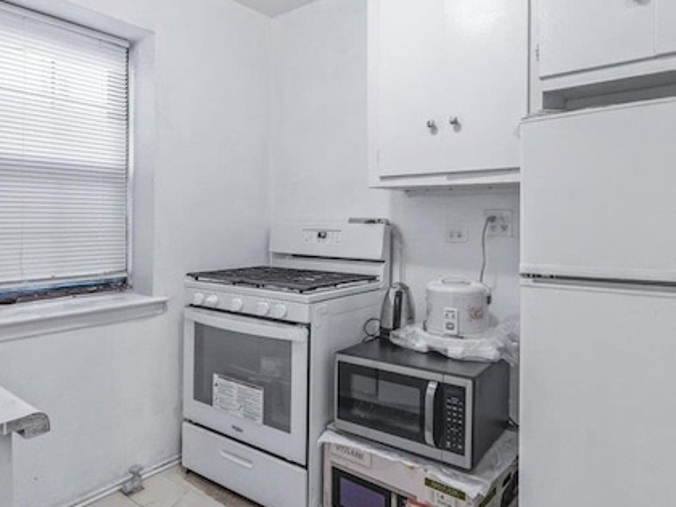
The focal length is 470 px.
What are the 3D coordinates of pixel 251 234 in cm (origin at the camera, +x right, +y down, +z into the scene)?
(-51, -12, 288)

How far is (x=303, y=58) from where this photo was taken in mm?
2751

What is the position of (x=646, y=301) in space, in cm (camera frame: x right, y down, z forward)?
(79, 12, 119)

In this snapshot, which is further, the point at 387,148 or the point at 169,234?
the point at 169,234

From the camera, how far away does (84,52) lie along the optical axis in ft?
7.46

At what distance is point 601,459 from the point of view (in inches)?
49.9

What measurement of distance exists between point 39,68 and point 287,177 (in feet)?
4.36

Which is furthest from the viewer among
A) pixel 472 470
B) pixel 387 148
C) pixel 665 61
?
pixel 387 148

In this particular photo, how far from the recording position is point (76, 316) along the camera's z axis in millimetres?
2098

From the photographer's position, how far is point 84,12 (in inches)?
82.1

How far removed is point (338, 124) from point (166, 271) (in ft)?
3.95

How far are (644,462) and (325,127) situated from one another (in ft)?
6.94

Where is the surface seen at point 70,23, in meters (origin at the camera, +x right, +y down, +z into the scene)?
(-1.24, -1.07, 2.19)

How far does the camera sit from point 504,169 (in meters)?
1.74

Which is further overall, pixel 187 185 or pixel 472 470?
pixel 187 185

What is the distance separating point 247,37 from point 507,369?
7.51 feet

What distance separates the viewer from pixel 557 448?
4.38ft

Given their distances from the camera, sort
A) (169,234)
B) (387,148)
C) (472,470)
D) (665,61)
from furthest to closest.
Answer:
(169,234) → (387,148) → (472,470) → (665,61)

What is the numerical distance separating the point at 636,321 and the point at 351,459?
46.1 inches

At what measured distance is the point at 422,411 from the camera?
1.71 meters

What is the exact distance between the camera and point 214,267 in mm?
2672

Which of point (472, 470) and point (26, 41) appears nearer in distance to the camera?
point (472, 470)

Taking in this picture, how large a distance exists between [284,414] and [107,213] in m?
1.34
